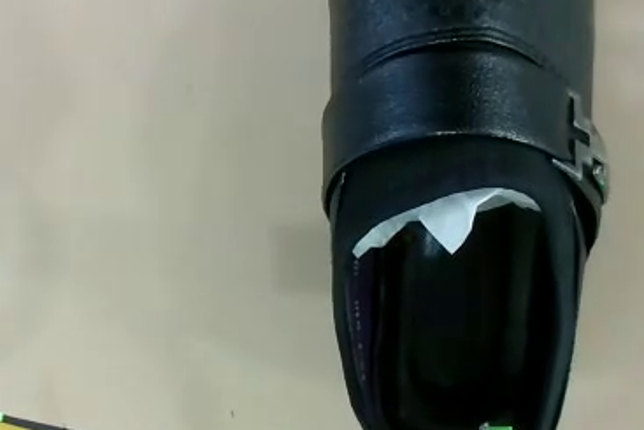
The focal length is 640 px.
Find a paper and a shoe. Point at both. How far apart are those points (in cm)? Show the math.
Paper: pixel (436, 223), depth: about 13.5 cm
Shoe: pixel (453, 43), depth: about 14.0 cm
Difference in the image plane: about 4.4 cm
Depth difference = 14.0 - 13.5 = 0.5 cm
Total distance = sqrt(difference in the image plane^2 + depth difference^2) = sqrt(4.4^2 + 0.5^2) = 4.4 cm
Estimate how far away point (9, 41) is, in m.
0.253
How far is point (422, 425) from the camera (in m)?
0.175
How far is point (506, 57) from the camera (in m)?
0.138
